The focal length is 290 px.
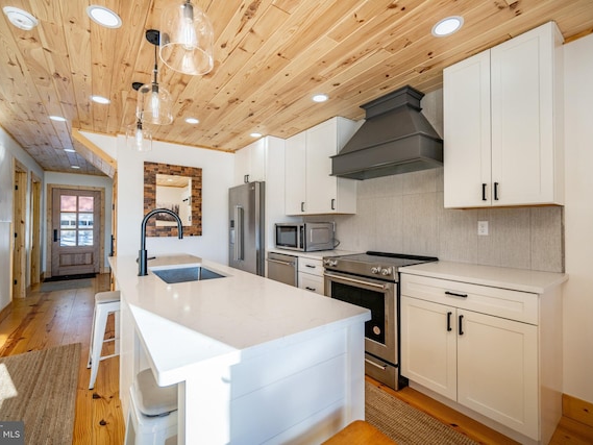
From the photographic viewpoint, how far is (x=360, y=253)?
10.3ft

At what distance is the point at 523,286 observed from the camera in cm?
164

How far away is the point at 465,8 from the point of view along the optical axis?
1.64 metres

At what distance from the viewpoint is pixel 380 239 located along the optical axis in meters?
3.09

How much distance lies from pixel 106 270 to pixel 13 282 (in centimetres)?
270

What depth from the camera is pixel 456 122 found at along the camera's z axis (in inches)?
86.1

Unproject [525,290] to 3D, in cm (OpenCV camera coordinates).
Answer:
(123, 37, 163)

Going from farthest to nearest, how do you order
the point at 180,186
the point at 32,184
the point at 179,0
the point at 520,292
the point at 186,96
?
the point at 32,184 → the point at 180,186 → the point at 186,96 → the point at 520,292 → the point at 179,0

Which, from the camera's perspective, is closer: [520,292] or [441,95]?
[520,292]

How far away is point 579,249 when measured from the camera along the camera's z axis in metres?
1.92

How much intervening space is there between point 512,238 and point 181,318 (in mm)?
2303

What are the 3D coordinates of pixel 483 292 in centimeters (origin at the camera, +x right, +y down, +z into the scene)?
(112, 42, 180)

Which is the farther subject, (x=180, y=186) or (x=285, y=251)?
(x=180, y=186)

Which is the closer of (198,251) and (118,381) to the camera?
(118,381)

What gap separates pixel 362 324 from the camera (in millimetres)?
1123

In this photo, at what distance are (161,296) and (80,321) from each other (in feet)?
10.6

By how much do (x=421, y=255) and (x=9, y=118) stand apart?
15.5 ft

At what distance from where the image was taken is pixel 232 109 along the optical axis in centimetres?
302

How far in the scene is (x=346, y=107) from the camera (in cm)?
299

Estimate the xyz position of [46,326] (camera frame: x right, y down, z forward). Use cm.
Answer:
(-297, 123, 334)

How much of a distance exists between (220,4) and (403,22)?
106cm

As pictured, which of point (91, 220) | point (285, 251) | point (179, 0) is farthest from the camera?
point (91, 220)

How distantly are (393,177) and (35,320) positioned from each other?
460 cm
